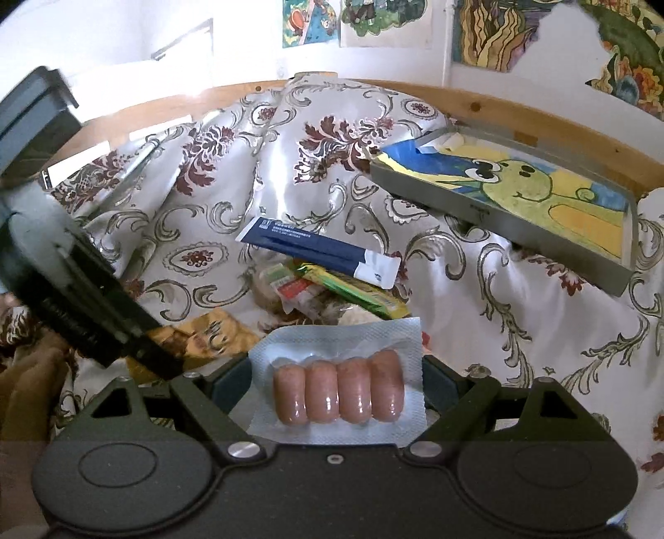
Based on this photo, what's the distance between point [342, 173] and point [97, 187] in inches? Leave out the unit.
14.1
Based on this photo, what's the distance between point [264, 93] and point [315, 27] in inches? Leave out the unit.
15.0
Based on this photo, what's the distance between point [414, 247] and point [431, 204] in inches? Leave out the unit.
3.4
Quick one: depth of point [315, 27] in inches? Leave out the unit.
25.8
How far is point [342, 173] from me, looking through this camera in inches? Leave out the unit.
15.1
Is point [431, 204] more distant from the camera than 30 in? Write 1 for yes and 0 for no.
0
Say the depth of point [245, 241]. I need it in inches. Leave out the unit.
12.9
